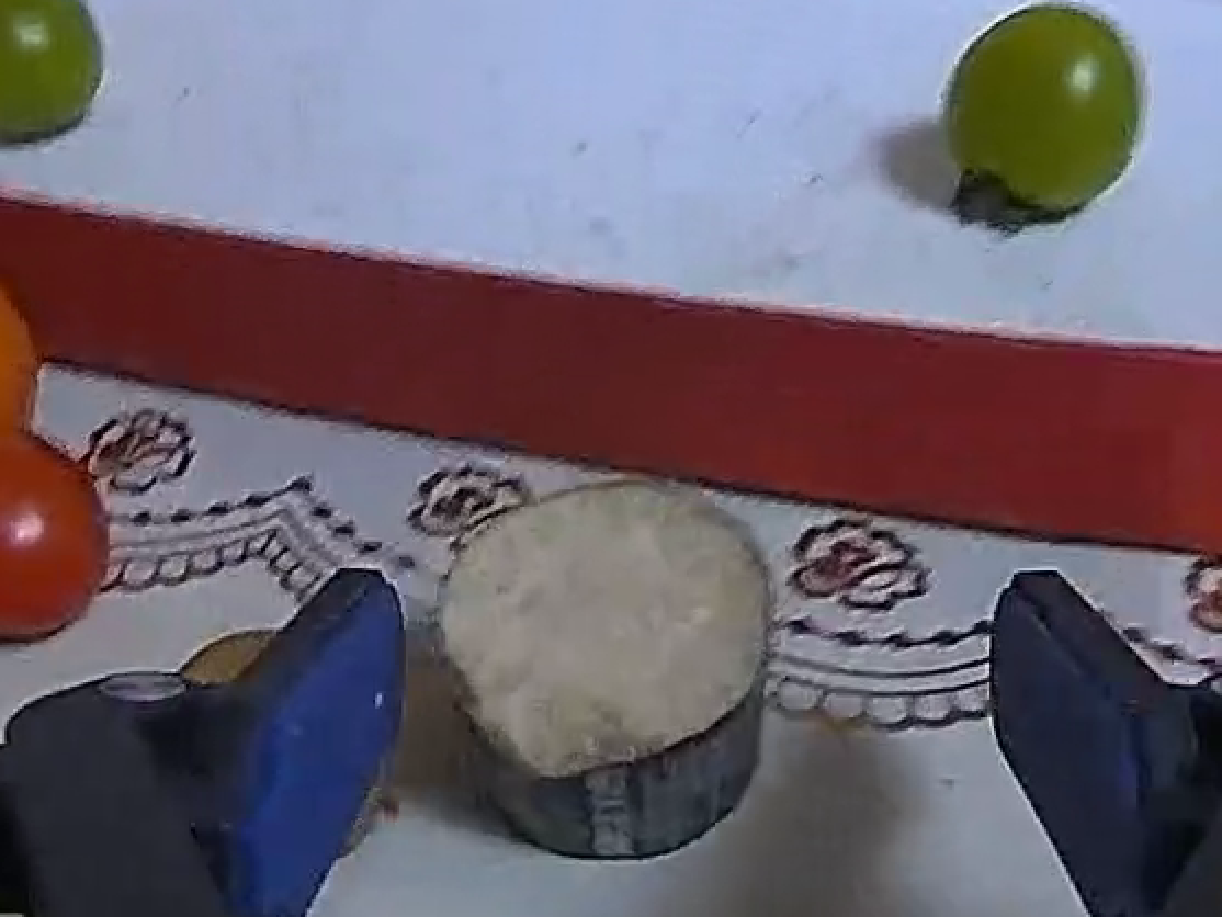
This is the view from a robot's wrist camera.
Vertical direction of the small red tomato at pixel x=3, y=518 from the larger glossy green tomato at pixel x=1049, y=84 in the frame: down
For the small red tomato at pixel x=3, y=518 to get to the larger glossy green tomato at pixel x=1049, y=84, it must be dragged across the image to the right.
